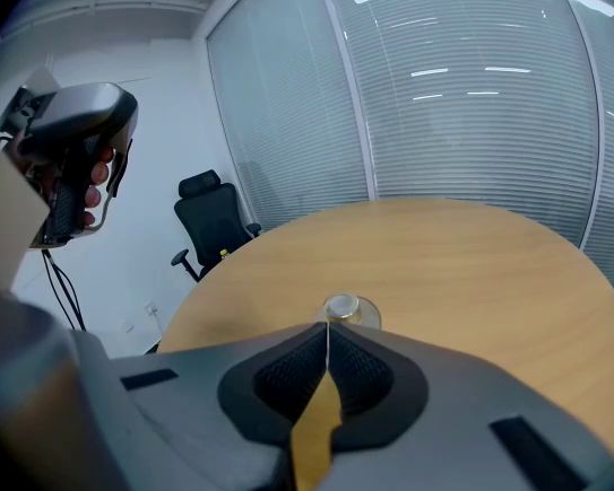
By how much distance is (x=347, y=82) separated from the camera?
563 millimetres

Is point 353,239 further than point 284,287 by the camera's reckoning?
Yes

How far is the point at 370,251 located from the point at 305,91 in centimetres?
87.2

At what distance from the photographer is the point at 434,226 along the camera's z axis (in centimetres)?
38.8

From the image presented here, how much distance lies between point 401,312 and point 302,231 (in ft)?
1.478

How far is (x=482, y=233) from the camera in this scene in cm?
29.3

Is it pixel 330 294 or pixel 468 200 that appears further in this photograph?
pixel 468 200

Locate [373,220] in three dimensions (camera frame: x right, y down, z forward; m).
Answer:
(0.222, -0.082, 0.534)

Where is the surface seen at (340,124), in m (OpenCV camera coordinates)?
(0.151, -0.578, 0.691)

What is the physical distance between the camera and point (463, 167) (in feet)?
1.572

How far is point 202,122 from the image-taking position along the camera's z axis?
1.204 metres

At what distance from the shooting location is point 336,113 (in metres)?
0.672

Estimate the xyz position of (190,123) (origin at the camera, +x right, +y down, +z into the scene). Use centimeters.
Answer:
(-103.6, -102.6, 113.9)

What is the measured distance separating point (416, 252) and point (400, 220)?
0.196 m

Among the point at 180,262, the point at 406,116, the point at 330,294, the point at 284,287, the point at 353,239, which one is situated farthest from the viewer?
the point at 180,262

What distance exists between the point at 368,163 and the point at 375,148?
0.078 metres

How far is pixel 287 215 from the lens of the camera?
1.229 meters

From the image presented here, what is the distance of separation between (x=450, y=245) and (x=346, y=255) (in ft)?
0.792

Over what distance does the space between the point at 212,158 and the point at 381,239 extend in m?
1.611

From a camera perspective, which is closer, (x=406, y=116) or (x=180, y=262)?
(x=406, y=116)

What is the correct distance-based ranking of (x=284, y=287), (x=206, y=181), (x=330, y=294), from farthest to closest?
(x=206, y=181) → (x=284, y=287) → (x=330, y=294)

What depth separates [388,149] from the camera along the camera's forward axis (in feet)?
2.087

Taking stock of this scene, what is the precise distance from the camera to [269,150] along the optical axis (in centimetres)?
101.9
